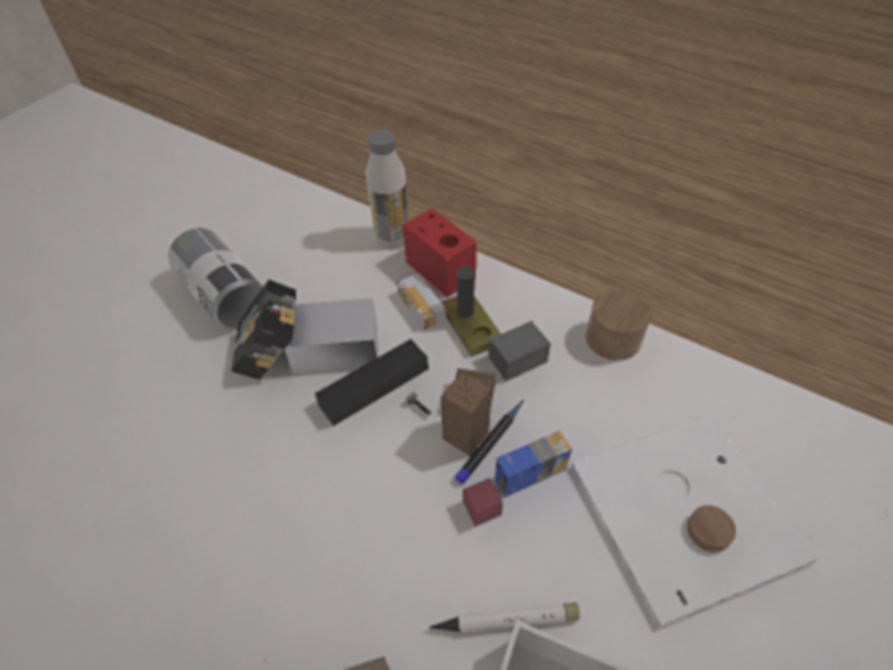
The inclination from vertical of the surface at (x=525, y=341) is 89°.
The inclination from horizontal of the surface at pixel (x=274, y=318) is 37°.
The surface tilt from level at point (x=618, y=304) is 0°.
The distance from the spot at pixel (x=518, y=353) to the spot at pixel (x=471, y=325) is 8 cm.
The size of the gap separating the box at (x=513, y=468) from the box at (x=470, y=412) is 3 cm.
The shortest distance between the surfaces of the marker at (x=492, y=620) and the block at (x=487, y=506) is 7 cm.
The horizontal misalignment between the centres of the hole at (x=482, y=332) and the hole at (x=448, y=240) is 10 cm.
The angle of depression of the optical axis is 50°.
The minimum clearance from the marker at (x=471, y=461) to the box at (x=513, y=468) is 2 cm.
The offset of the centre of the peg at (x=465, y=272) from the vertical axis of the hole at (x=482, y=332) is 4 cm.
